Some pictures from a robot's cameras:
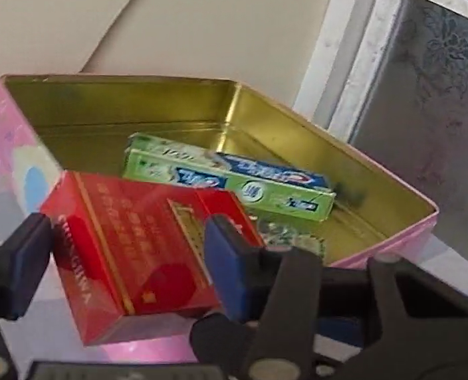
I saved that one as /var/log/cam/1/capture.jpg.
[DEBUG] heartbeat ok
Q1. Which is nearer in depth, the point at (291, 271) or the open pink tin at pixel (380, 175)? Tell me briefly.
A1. the point at (291, 271)

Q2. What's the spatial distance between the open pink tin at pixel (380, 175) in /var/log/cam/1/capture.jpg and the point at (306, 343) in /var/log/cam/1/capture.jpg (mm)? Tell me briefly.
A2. My estimate is 429 millimeters.

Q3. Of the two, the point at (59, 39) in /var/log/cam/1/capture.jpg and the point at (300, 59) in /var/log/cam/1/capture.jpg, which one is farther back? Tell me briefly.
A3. The point at (300, 59) in /var/log/cam/1/capture.jpg is further away.

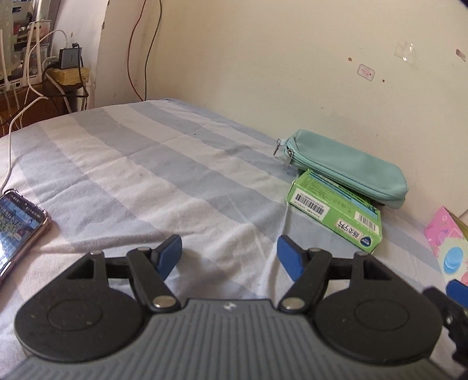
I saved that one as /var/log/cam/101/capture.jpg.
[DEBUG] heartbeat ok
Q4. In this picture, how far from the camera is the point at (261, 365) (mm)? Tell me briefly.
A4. About 38 millimeters.

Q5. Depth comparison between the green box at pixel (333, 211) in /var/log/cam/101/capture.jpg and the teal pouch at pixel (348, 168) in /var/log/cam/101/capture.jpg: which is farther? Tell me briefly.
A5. Farther: the teal pouch

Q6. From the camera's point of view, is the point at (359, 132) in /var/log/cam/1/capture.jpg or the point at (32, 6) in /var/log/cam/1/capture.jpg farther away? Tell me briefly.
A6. Looks like the point at (359, 132) in /var/log/cam/1/capture.jpg.

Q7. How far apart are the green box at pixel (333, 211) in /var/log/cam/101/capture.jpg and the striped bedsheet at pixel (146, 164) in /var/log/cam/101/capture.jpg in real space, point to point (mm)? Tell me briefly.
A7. approx 226 millimeters

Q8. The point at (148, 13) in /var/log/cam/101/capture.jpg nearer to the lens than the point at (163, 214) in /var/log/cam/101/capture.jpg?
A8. No

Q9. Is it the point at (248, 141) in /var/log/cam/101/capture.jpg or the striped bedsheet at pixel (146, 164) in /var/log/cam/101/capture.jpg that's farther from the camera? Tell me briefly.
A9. The point at (248, 141) in /var/log/cam/101/capture.jpg.

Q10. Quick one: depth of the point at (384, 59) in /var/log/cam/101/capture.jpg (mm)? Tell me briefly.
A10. The point at (384, 59) in /var/log/cam/101/capture.jpg sits about 287 millimeters away.

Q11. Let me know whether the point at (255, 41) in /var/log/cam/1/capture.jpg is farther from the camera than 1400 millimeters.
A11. No

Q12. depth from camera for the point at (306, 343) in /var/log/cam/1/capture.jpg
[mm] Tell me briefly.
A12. The point at (306, 343) in /var/log/cam/1/capture.jpg sits about 74 millimeters away.

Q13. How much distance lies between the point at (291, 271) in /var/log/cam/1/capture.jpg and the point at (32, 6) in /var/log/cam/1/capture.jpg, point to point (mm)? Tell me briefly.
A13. Best guess: 434 millimeters.

